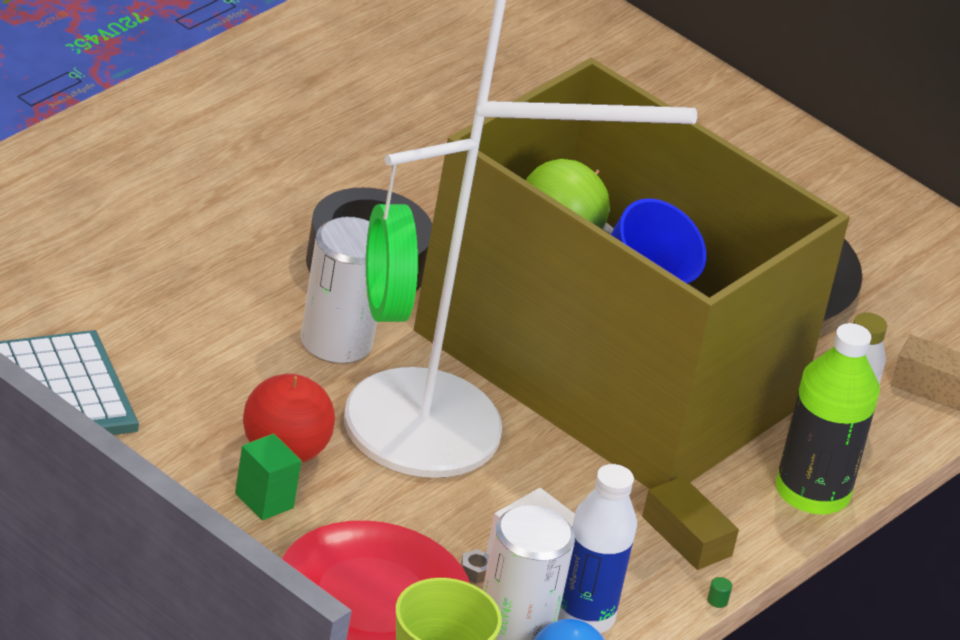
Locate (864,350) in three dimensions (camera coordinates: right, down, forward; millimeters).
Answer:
(332, 26, 3630)

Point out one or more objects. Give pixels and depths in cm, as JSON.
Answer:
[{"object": "block", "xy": [690, 523], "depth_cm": 363.2}]

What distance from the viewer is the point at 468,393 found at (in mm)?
3753

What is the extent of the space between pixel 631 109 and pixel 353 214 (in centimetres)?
51.9

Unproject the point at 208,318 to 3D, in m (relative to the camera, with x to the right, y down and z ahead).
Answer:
(-0.246, -0.001, 3.803)

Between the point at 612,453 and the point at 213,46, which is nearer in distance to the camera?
the point at 612,453

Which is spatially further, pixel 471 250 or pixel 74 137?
pixel 74 137

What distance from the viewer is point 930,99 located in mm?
4082

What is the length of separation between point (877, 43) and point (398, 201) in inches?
20.80

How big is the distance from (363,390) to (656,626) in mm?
361

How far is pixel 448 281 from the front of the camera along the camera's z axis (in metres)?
3.621

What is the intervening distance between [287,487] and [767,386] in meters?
0.456

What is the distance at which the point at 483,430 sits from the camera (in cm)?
371.6

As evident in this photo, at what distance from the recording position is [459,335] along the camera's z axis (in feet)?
12.449

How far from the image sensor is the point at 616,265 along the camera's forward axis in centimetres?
362.2

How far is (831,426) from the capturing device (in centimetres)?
365.4

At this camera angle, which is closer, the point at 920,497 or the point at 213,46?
the point at 920,497

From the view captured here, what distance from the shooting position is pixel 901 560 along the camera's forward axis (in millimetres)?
4360
